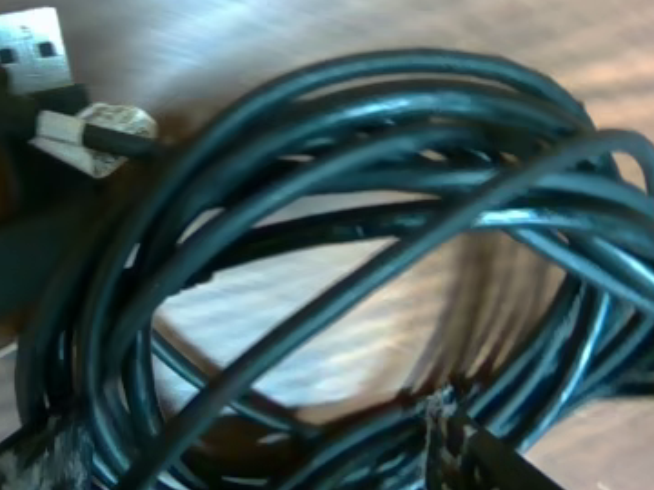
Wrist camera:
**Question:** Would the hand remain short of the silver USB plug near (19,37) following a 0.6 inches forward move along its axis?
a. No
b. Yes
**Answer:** b.

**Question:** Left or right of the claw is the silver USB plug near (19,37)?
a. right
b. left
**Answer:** b.

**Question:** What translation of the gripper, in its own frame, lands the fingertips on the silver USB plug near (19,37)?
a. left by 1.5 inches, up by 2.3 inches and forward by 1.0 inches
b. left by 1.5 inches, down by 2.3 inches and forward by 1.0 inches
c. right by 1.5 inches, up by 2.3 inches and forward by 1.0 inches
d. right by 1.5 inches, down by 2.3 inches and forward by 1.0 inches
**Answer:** a.

